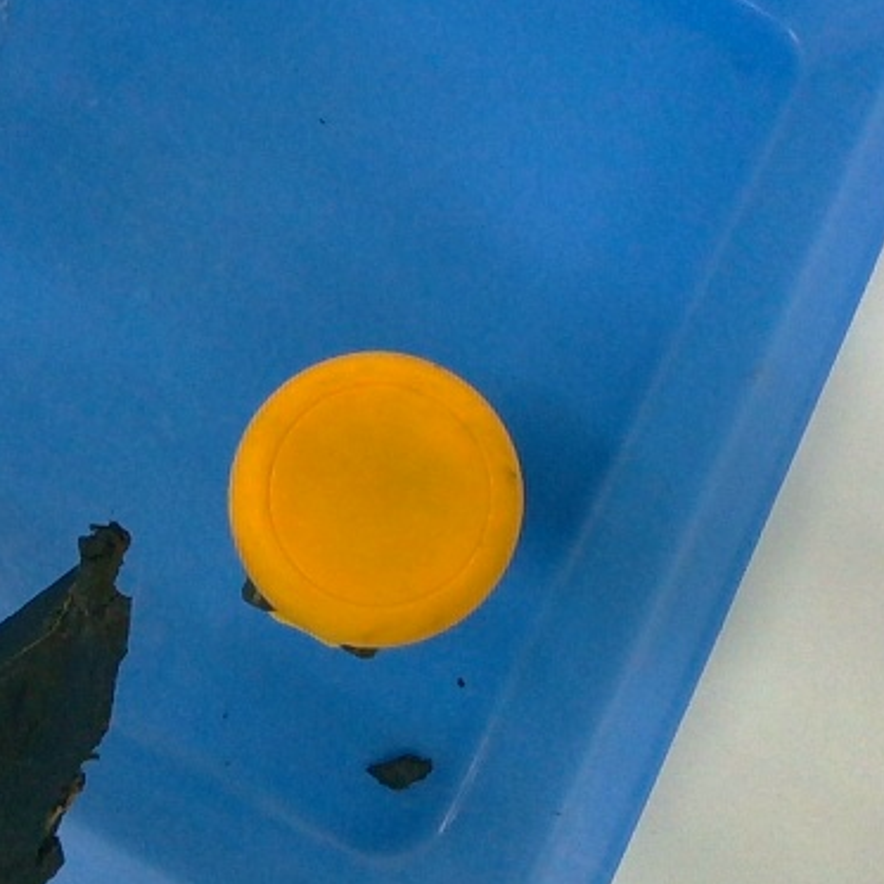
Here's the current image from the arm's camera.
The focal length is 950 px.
Input: open gripper how much for the yellow button at pixel (375, 496)? Use centimetres.
Output: 3.7
